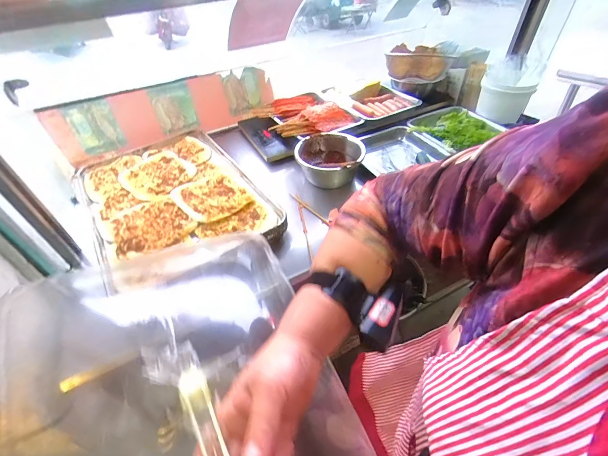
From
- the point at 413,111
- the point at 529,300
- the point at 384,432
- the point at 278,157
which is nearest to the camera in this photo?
the point at 529,300

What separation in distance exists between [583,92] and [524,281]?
2269 millimetres

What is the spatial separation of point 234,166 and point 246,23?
426mm

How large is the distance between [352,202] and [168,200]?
599 mm

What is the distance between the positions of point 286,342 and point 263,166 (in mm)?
774

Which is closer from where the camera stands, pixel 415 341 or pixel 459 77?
pixel 415 341

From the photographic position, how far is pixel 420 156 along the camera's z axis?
0.906 metres

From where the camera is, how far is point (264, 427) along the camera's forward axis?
9.20 inches

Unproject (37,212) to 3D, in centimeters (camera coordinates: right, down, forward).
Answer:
(-55.3, -3.2, 62.6)

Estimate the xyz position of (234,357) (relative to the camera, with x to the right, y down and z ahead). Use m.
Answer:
(-0.074, 0.138, 0.322)

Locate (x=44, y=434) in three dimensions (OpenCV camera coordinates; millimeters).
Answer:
(-471, 376, 548)

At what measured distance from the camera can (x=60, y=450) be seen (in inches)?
22.65

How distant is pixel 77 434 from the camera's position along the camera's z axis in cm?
59.7

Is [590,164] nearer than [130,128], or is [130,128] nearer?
[590,164]

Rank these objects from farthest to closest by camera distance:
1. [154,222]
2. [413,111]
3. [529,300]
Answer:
1. [413,111]
2. [154,222]
3. [529,300]

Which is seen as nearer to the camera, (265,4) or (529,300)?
(529,300)

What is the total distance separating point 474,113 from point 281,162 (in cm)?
73.5

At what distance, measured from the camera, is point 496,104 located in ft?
3.416

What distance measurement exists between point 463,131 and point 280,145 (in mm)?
641

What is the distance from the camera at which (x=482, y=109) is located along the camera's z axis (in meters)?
1.067

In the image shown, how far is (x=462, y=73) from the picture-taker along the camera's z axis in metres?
1.186

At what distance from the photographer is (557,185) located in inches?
6.77

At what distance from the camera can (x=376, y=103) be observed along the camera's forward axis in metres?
1.141
